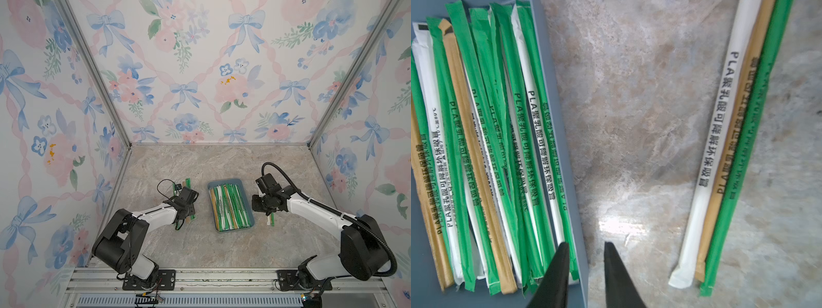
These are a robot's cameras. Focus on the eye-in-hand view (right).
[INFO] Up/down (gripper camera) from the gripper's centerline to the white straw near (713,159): up
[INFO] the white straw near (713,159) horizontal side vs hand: right
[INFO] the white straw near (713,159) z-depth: 12.9 cm
